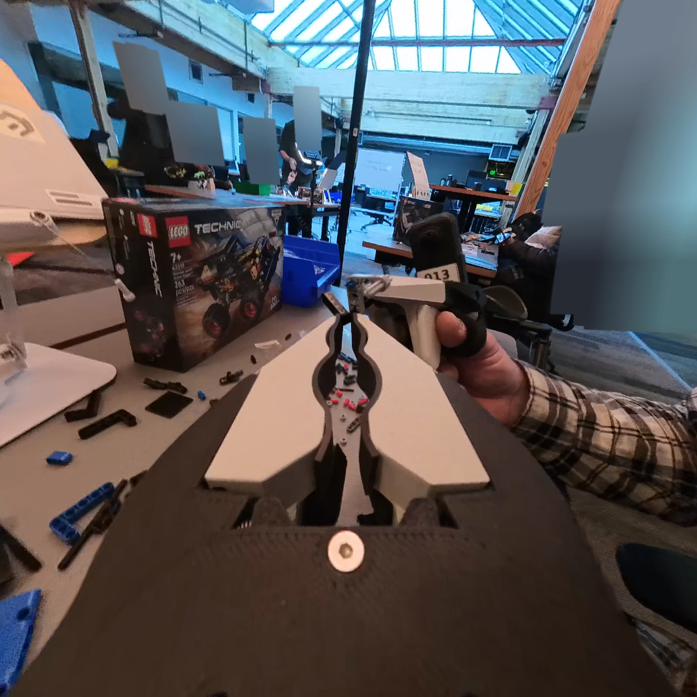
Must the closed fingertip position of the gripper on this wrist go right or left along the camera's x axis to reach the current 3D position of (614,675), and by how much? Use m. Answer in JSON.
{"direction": "right", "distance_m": 0.034}

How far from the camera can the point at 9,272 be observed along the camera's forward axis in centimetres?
26.9

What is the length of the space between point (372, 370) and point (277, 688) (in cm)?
7.3

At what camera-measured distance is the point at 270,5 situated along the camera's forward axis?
3.40 meters

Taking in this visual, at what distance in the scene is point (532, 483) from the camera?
0.208 ft

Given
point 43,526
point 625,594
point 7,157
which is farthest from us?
point 625,594

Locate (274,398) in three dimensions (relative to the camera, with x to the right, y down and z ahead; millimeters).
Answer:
(-22, 15, 86)

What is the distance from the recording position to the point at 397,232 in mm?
1906

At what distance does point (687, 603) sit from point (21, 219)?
2.343ft

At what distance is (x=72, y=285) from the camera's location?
2.21 meters

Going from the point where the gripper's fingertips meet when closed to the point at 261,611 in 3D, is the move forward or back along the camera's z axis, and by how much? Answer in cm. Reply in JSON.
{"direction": "back", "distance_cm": 10.9}

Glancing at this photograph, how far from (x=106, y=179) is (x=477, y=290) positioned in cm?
379.6

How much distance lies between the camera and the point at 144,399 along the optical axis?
32.2 centimetres

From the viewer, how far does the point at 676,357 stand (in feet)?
8.53

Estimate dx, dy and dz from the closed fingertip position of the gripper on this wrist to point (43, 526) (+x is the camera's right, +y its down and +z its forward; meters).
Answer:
(-0.214, 0.140, 0.053)

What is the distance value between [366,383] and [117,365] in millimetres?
398

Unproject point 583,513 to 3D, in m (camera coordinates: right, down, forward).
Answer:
(0.881, 0.619, 1.095)

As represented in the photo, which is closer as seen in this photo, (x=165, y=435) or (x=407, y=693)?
(x=407, y=693)

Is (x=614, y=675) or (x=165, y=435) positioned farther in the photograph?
(x=165, y=435)

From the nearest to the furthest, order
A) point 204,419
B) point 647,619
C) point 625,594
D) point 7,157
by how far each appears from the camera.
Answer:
1. point 204,419
2. point 7,157
3. point 647,619
4. point 625,594

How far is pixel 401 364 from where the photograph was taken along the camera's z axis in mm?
100

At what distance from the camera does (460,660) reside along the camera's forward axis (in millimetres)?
39

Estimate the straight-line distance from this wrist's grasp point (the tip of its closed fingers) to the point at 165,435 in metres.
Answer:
0.24

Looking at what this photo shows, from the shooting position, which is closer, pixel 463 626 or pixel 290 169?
pixel 463 626

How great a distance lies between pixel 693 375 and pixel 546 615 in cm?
356.0

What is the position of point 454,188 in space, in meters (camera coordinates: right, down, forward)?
(0.842, -1.269, 2.320)

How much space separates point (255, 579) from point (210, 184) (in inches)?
123.94
